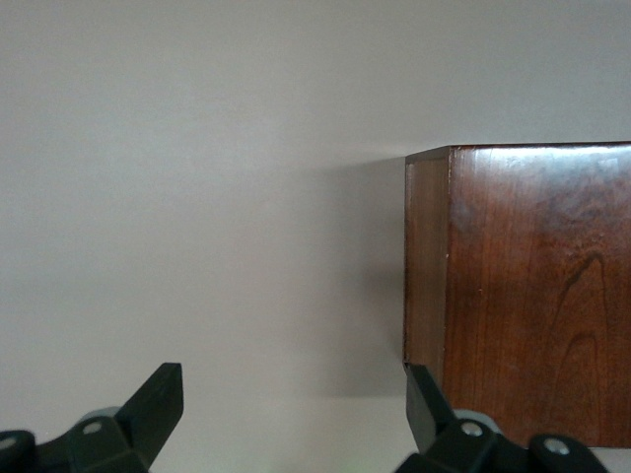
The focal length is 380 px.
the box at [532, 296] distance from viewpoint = 408 millimeters
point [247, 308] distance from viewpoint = 638 millimeters
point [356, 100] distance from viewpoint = 583 millimeters
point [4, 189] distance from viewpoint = 612 millimeters
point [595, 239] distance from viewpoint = 397 millimeters
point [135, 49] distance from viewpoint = 576 millimeters
